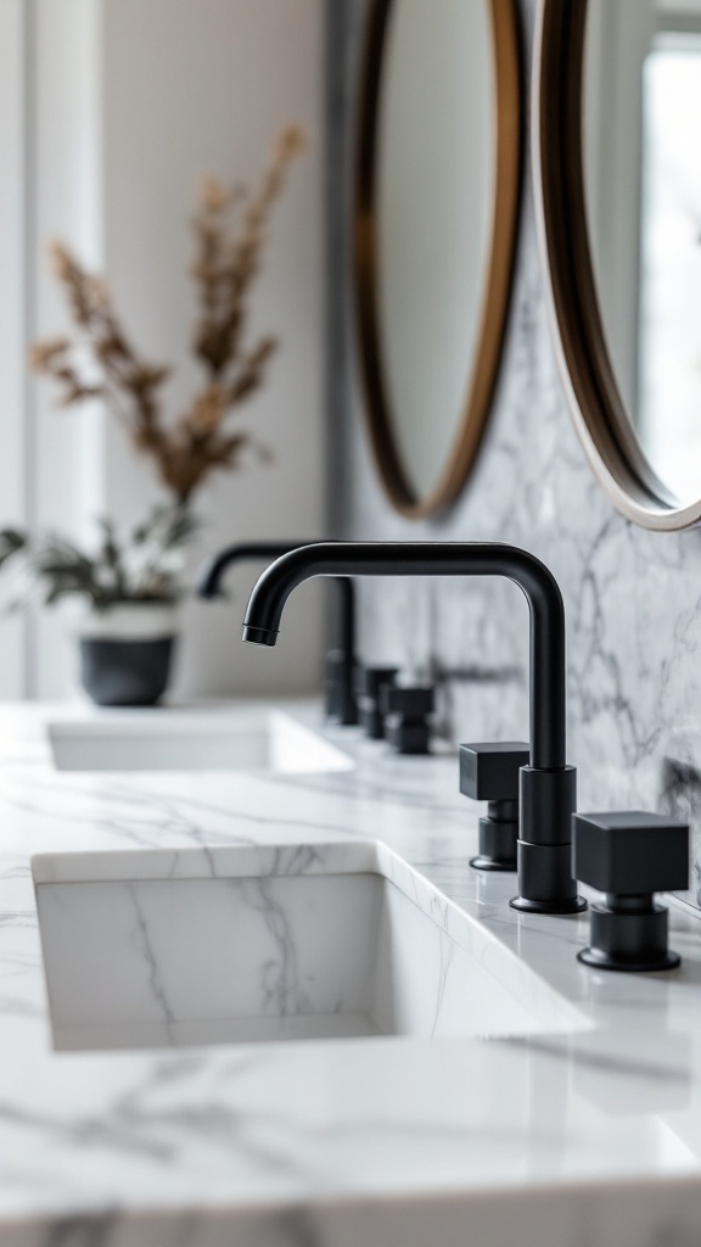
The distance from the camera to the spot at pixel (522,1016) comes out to 1.19 metres.
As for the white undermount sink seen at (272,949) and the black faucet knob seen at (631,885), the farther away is the white undermount sink.
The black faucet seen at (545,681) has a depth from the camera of 1.28 metres.
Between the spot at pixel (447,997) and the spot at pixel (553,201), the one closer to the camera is the spot at pixel (447,997).
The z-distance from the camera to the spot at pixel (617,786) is 1.46 metres.
